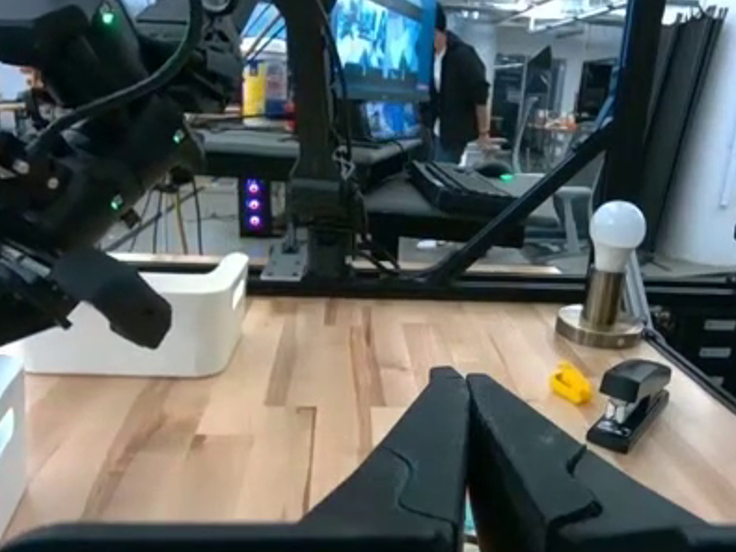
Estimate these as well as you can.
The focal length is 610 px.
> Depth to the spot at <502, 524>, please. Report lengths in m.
0.076 m from the camera.
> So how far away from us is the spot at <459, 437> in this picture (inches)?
I'd say 3.1 in.
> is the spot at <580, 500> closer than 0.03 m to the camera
nope
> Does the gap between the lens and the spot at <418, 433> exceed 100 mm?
nope
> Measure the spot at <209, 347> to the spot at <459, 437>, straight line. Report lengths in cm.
About 41.9 cm, straight-line.
